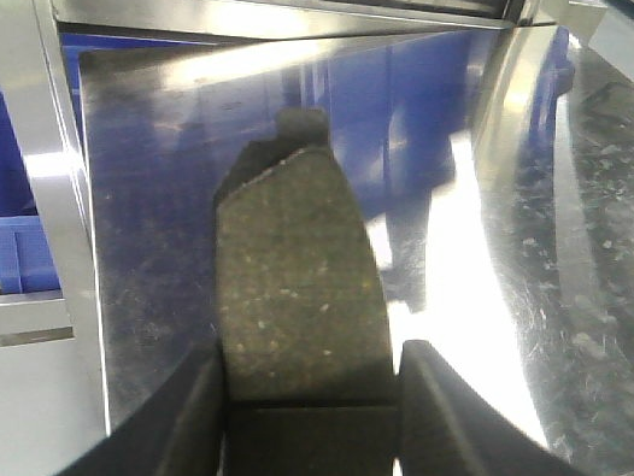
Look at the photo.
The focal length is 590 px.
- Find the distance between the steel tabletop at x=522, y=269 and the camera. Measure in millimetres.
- 473 millimetres
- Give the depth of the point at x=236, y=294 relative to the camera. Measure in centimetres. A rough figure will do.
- 11 centimetres
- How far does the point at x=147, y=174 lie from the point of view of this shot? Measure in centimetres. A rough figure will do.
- 50 centimetres
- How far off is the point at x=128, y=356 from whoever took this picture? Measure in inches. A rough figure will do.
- 15 inches
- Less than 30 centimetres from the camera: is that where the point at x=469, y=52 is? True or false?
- false
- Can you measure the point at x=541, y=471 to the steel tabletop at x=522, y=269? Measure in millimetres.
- 421 millimetres
